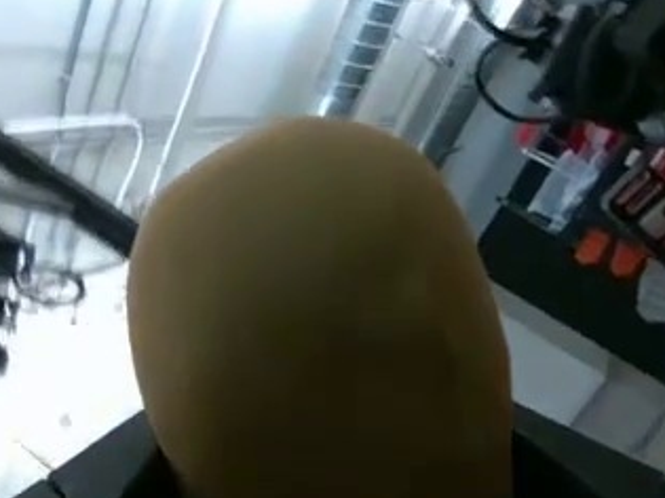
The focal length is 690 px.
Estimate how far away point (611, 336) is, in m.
4.542
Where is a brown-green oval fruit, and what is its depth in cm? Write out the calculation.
Position in the image: (319, 361)
Endpoints: (161, 447), (502, 329)
Size in pixels = √((502 - 161)² + (447 - 329)²) = 361 px
Actual size ≈ 4.3 cm
Depth = focal length × actual size / size in pixels = 690 × 4.3 / 361 = 8.2 cm
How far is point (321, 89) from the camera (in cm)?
399.2
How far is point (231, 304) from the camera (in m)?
0.077
